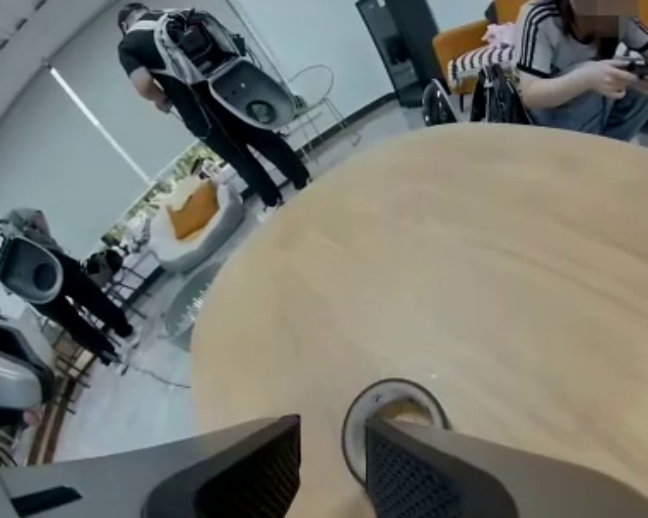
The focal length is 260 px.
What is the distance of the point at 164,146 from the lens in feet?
7.76

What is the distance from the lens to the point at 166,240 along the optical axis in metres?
2.15

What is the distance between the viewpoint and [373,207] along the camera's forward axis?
293mm

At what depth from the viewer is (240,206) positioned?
224.1 centimetres

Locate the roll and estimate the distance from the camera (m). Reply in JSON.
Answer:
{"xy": [394, 407], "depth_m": 0.122}

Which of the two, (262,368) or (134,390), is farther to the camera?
(134,390)

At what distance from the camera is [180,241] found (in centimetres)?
212.2

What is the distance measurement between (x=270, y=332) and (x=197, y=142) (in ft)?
9.38

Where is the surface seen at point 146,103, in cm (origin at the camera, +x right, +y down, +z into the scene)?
(-172.1, -156.0, 212.2)

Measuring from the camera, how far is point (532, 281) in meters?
0.13

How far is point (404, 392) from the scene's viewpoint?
0.376 ft

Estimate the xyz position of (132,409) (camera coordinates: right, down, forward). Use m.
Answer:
(-1.149, 0.846, 1.175)

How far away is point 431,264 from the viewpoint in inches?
7.42

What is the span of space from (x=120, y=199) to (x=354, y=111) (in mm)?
2665

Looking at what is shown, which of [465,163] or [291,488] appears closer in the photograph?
[291,488]

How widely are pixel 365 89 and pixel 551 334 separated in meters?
3.16

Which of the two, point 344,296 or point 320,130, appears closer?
point 344,296

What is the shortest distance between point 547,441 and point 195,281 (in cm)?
109.4
